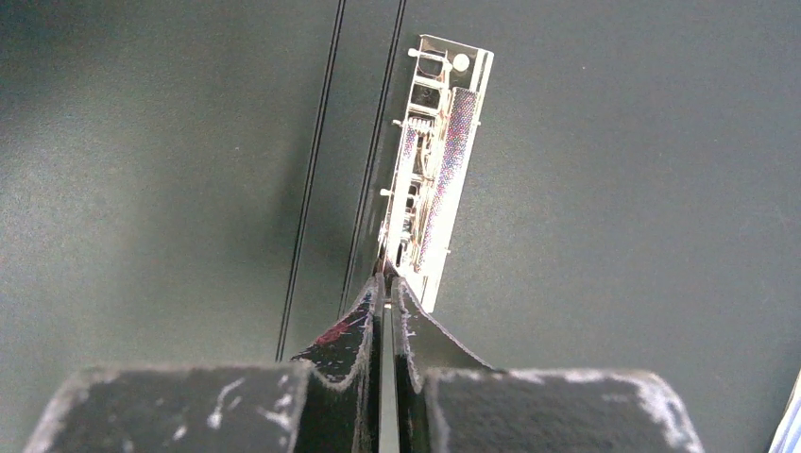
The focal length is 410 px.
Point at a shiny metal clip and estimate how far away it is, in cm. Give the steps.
Location: (451, 70)
Edges: (395, 166), (462, 181)
Span in the image = √((462 - 395)² + (181 - 166)²) = 69 px
Actual span ≈ 2.5 cm
Depth = focal length × actual span / span in the image = 410 × 2.5 / 69 = 14.9 cm
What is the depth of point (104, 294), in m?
0.14
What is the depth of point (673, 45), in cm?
16.1
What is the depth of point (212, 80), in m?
0.13
